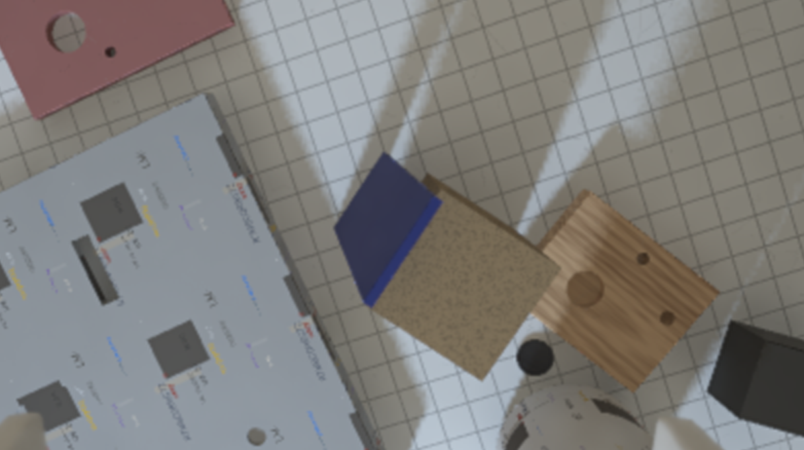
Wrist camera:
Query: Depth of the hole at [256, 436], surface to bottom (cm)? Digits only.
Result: 0.3
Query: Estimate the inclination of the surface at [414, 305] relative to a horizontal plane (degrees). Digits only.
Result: 0
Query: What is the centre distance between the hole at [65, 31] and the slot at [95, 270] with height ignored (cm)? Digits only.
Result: 11.7
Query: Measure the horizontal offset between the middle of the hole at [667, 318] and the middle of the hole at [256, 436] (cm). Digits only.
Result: 20.6
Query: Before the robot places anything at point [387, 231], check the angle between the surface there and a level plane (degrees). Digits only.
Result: 79
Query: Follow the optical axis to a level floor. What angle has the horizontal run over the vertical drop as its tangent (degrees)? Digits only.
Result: 7
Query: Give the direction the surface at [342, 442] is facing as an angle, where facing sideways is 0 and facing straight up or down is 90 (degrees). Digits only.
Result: 90
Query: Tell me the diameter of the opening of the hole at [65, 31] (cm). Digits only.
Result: 2.0
